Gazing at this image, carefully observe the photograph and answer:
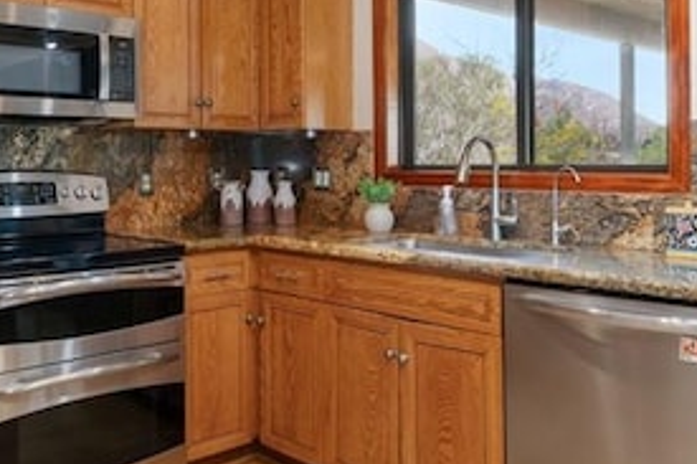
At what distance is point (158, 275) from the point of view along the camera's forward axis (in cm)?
261

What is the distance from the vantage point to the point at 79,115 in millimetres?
2640

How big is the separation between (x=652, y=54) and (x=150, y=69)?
1.83 metres

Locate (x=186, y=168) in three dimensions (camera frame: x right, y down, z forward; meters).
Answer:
(-0.78, -0.30, 3.50)

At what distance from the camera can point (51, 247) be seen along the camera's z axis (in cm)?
258

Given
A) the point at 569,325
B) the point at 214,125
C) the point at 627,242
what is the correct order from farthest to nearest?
the point at 214,125 > the point at 627,242 > the point at 569,325

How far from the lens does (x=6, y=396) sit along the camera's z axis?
2.22 metres

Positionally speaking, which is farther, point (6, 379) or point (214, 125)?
point (214, 125)

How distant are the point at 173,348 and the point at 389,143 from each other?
4.42ft

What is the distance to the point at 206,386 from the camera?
2.92m

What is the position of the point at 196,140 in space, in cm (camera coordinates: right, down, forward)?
(-74, -44, 353)

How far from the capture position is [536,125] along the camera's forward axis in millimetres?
3015

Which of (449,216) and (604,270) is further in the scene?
(449,216)

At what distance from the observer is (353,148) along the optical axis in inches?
138

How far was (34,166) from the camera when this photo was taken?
2920 millimetres

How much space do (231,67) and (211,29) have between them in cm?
19

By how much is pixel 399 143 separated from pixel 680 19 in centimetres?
125

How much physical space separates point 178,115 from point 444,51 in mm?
1175

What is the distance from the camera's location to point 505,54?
3099 mm

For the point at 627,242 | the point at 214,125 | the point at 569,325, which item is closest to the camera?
the point at 569,325

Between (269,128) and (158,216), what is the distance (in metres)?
0.65

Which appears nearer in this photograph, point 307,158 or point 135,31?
point 135,31

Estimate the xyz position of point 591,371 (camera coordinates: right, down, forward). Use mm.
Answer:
(619, 354, 2151)
